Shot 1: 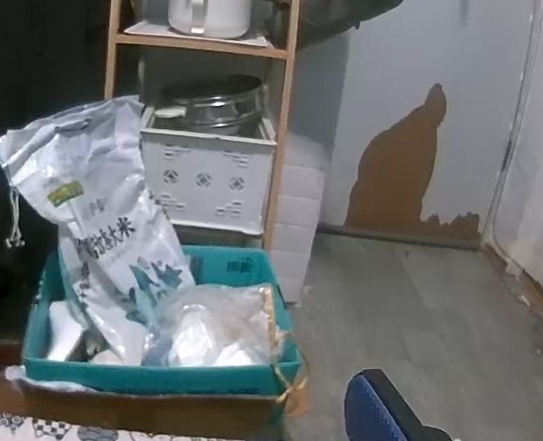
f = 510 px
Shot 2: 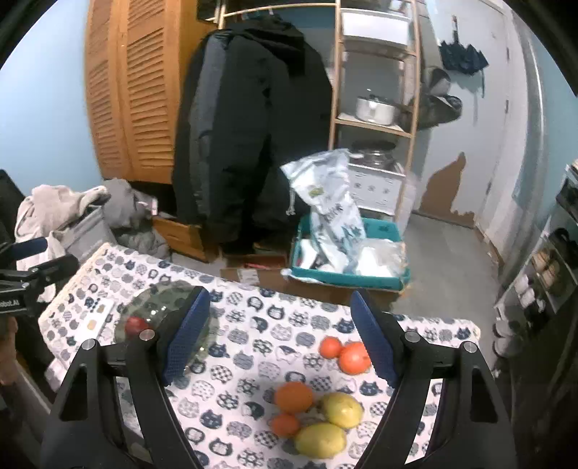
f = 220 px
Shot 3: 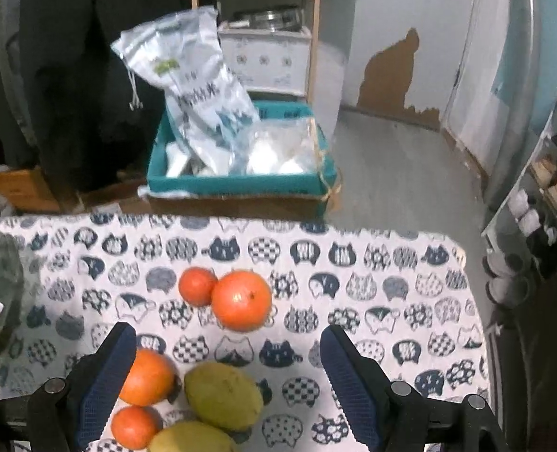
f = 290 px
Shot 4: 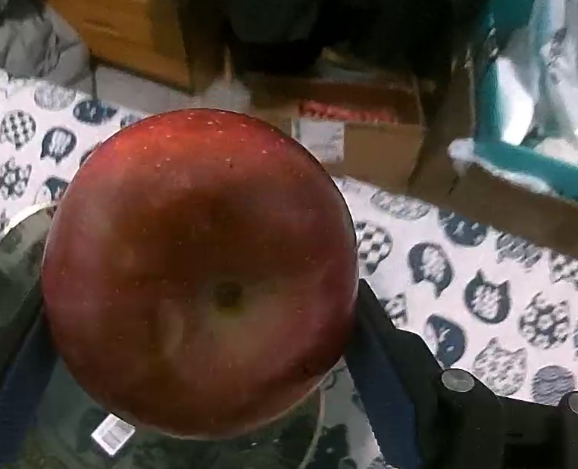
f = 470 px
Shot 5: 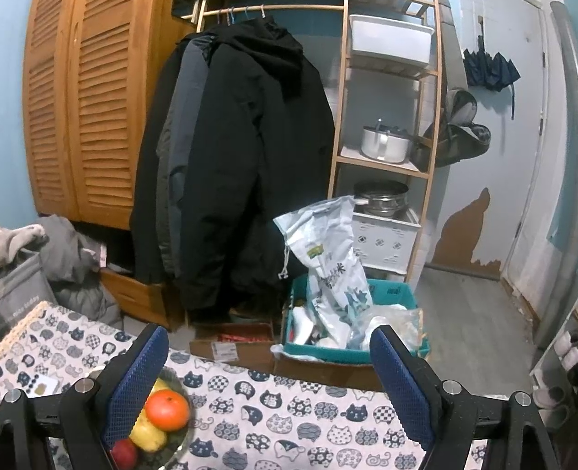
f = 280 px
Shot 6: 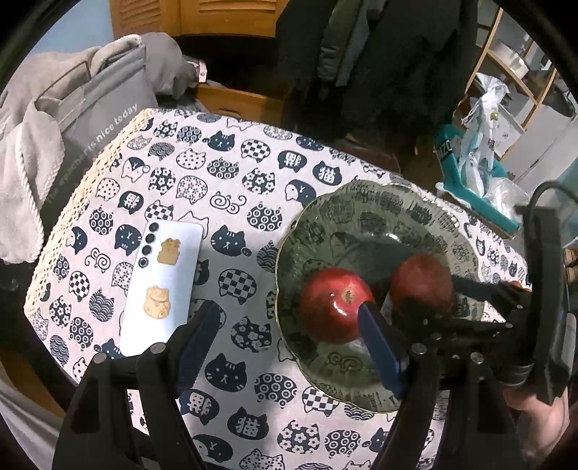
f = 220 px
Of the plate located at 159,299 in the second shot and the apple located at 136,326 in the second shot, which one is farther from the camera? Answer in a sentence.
I think the plate.
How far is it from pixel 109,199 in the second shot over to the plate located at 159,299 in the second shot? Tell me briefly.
Best guess: 0.62 m.
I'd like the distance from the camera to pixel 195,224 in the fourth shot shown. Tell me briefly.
Around 0.09 m.
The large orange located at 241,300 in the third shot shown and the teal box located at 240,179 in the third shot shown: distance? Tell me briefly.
About 0.27 m, straight-line.
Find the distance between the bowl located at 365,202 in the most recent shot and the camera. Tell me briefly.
0.28 m from the camera.
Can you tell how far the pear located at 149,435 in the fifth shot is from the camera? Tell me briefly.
Maybe 0.29 m.
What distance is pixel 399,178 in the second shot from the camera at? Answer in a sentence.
It's about 0.68 m away.
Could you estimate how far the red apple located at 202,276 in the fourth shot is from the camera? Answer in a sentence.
The red apple located at 202,276 in the fourth shot sits about 0.09 m away.
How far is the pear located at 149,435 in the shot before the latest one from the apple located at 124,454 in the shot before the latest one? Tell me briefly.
About 0.05 m, straight-line.
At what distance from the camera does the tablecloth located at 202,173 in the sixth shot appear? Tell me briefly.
Roughly 0.26 m from the viewpoint.
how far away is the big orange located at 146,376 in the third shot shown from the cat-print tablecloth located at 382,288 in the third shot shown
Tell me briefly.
0.30 m or so.
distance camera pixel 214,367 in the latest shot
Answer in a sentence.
It's about 0.19 m away.
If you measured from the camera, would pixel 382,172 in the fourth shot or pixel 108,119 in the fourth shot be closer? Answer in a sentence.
Pixel 108,119 in the fourth shot is the nearer one.
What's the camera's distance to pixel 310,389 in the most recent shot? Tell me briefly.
Approximately 0.19 m.
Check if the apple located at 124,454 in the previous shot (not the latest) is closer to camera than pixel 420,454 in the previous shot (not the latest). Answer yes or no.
Yes
